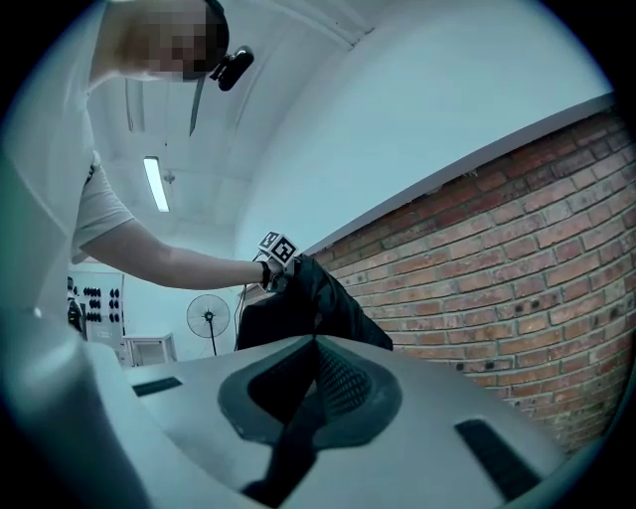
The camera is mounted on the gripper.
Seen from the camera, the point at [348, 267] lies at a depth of 790 millimetres.
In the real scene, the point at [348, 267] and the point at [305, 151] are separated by 854 millimetres, point to point.
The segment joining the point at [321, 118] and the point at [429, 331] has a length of 1326 millimetres.
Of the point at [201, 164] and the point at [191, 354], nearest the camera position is the point at [201, 164].
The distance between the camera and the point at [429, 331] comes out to 452 millimetres.
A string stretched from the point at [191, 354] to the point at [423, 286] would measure 3646 millimetres.
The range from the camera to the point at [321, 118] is 805 millimetres.
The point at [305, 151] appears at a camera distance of 933 millimetres.
